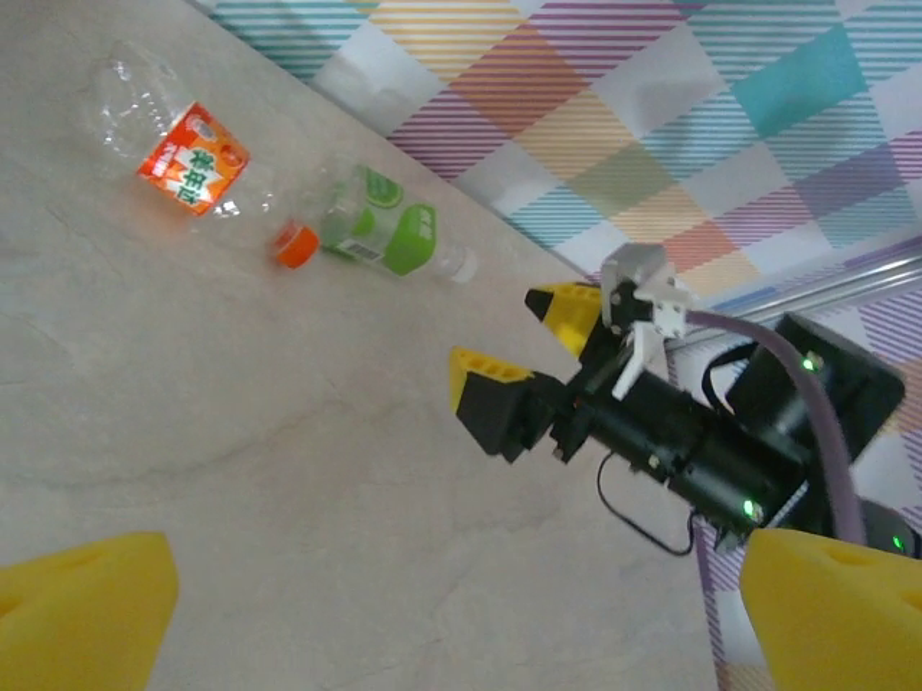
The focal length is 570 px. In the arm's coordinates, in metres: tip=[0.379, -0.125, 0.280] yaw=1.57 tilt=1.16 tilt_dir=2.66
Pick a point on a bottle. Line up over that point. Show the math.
Bottle: pixel (154, 133)
Where the gripper would land: (29, 620)
Gap right in the picture: about -0.026 m (measured parallel to the ground, though from here the point appears right of the landing spot)
Gap up in the picture: about 0.239 m
Picture right, in the arm's axes = (cos(yaw), sin(yaw)) = (cos(1.57), sin(1.57)) = (0.001, 1.000)
Picture up, in the arm's axes = (-sin(yaw), cos(yaw)) = (-1.000, 0.001)
Move = gap right * picture right + gap up * picture up = -0.026 * (0.001, 1.000) + 0.239 * (-1.000, 0.001) = (-0.239, -0.026) m
Target = tip + move = (0.379, -0.125) + (-0.239, -0.026) = (0.140, -0.151) m
Distance to move = sqrt((-0.239)^2 + (-0.026)^2) = 0.240 m
Lined up before moving (within 0.02 m)? 0.240 >= 0.02, so no
